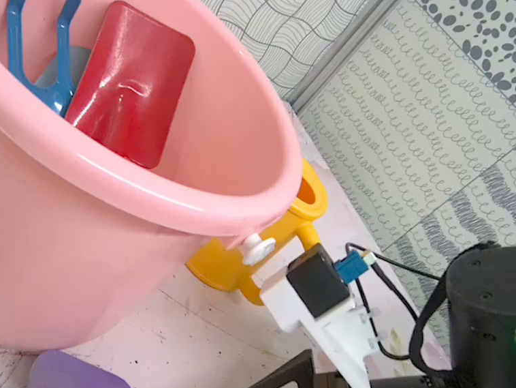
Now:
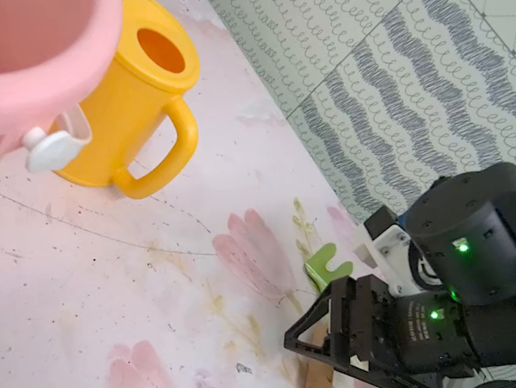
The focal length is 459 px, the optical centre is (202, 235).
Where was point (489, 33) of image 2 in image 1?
out of view
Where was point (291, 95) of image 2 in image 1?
[386, 232]
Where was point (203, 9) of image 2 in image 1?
[310, 151]
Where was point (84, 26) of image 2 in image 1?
[282, 168]
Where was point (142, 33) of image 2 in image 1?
hidden
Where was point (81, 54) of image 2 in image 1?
[285, 187]
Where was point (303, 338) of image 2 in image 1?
out of view
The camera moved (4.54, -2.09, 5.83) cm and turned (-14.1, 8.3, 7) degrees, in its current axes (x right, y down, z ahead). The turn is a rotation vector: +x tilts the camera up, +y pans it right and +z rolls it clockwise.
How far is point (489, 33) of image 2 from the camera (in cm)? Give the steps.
Same point in image 1: out of view, so can't triangulate
Estimated depth ≈ 58.7 cm
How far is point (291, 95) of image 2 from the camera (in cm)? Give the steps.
Same point in image 1: (386, 232)
Lens distortion: small, but non-square pixels can throw off triangulation
Estimated depth ≈ 77.6 cm
